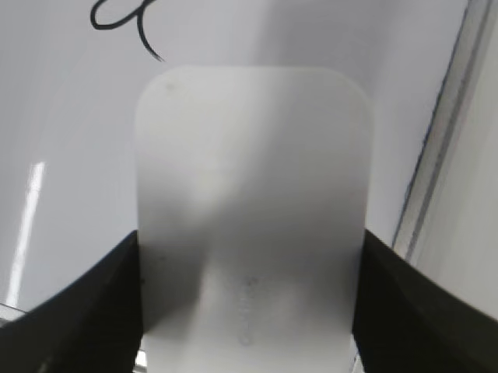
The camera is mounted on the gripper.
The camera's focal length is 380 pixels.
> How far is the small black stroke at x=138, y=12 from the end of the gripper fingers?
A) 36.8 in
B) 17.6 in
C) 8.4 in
C
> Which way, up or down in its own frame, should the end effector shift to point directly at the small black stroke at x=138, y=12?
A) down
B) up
B
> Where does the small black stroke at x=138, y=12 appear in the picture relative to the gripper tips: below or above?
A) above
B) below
A
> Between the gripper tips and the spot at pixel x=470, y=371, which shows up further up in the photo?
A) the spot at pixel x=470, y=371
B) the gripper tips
B
